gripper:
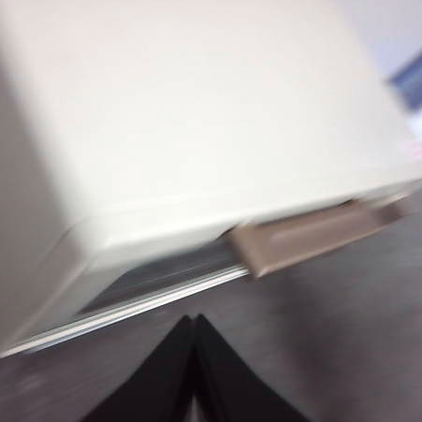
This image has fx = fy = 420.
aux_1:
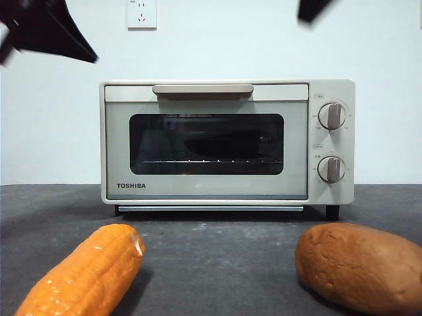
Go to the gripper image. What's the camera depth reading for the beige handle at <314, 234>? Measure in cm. 23.3
